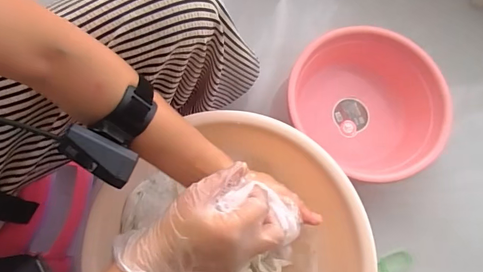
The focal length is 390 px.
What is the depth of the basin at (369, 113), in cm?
80.1
